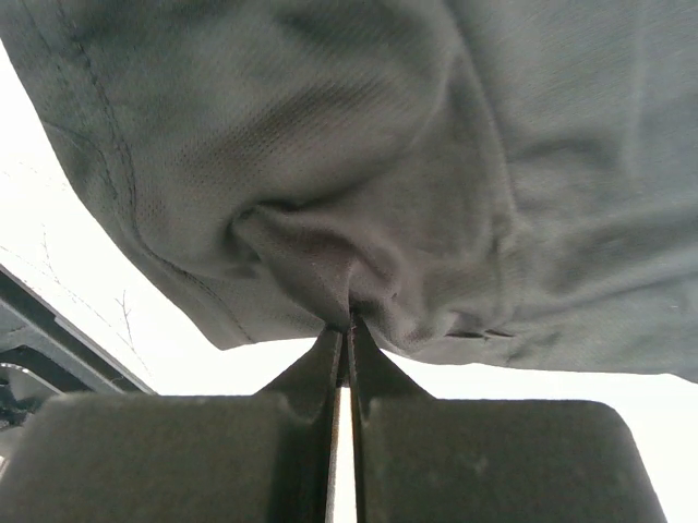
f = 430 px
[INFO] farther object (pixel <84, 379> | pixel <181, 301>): pixel <84, 379>
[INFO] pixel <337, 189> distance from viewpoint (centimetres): 12.7
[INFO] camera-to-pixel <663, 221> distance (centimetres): 14.3
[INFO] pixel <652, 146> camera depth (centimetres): 12.5
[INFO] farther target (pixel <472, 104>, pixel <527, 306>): pixel <527, 306>
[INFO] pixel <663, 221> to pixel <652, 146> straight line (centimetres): 3.1
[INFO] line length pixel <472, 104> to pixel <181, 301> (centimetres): 11.6
